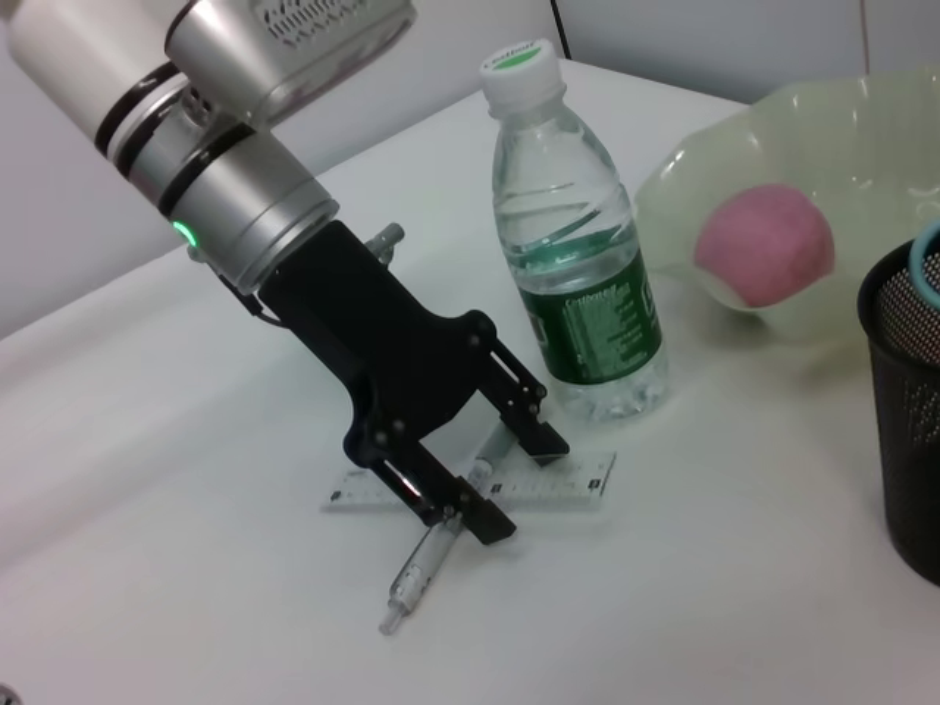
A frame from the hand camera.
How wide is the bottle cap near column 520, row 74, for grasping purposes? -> About 31 millimetres.
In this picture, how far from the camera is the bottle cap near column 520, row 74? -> Somewhere near 345 millimetres.
